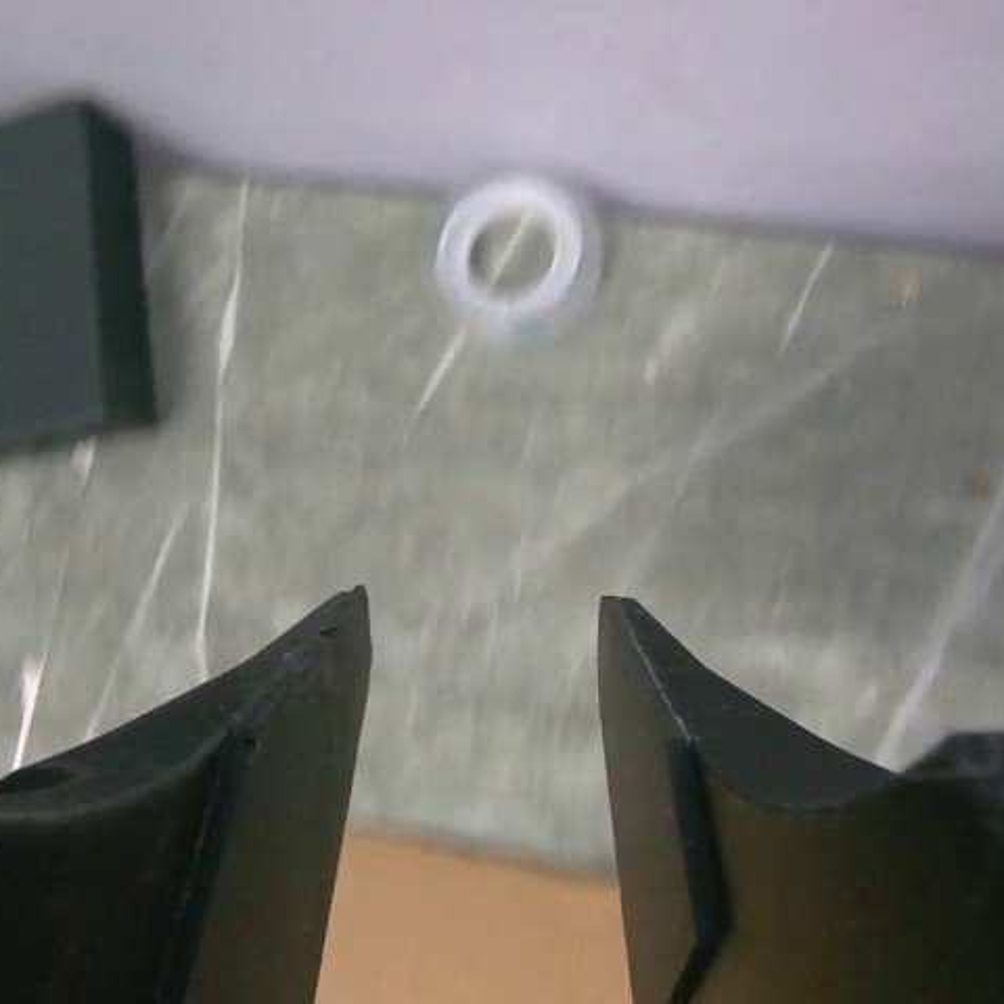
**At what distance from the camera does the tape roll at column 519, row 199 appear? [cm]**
25.5 centimetres

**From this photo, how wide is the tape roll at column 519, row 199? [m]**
0.047 metres

